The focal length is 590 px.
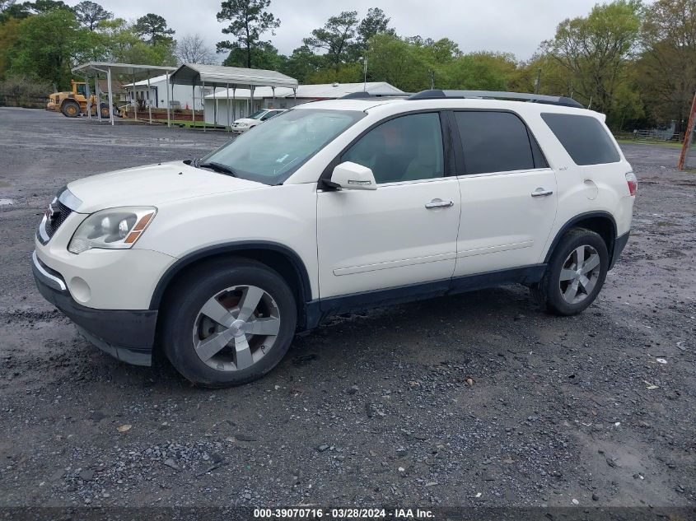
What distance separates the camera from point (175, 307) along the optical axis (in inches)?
136

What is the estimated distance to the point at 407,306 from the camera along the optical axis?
5.46 meters

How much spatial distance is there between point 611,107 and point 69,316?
238 ft

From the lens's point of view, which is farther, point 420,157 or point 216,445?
point 420,157

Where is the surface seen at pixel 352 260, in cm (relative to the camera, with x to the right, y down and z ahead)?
(3, 0, 397)

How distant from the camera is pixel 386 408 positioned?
11.9 ft

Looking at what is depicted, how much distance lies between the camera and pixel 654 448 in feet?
10.9

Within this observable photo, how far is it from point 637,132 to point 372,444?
2802 inches

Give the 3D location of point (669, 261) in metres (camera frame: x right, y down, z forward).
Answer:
(4.12, 0.01, 7.59)

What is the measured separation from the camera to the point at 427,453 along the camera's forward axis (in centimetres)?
318

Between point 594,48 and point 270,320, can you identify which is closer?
point 270,320

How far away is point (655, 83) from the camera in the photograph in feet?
207

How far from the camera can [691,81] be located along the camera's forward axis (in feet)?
192

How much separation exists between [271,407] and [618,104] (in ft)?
236

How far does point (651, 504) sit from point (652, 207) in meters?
10.7

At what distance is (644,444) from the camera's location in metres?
3.38

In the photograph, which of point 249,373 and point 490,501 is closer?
point 490,501

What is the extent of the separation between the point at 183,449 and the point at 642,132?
73003mm

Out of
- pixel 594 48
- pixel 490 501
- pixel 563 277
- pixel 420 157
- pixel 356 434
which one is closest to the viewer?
pixel 490 501

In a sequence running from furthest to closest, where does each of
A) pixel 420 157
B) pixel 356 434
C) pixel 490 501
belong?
pixel 420 157, pixel 356 434, pixel 490 501

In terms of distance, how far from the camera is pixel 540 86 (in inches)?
2867

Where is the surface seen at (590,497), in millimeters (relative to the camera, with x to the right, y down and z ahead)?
(1190, 1162, 2896)

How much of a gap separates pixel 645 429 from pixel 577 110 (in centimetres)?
298
